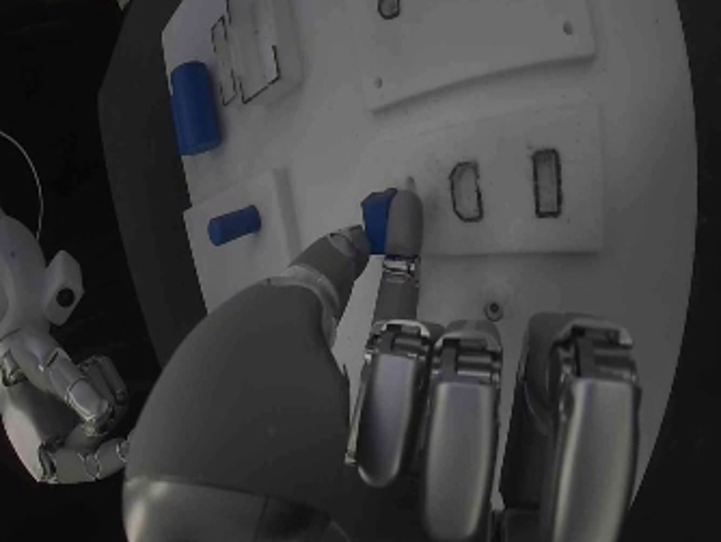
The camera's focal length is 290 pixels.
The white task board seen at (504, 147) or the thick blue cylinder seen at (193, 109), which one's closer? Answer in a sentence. Of the thick blue cylinder seen at (193, 109) and the white task board seen at (504, 147), nearest the camera position is the white task board.
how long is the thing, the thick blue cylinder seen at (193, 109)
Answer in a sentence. In real life, the thick blue cylinder seen at (193, 109) is about 2.4 in long.
